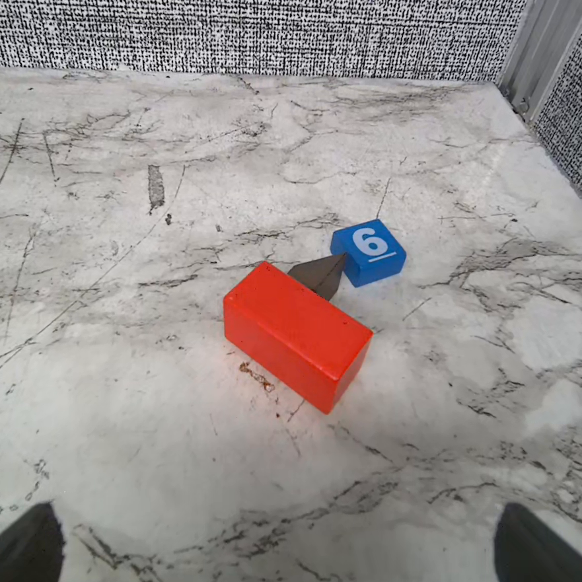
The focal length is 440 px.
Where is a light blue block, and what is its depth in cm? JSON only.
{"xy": [375, 253], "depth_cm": 23.7}
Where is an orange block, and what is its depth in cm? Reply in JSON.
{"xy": [283, 324], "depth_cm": 18.5}
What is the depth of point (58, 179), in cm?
27.9
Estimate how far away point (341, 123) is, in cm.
34.9
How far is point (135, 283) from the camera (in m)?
0.23
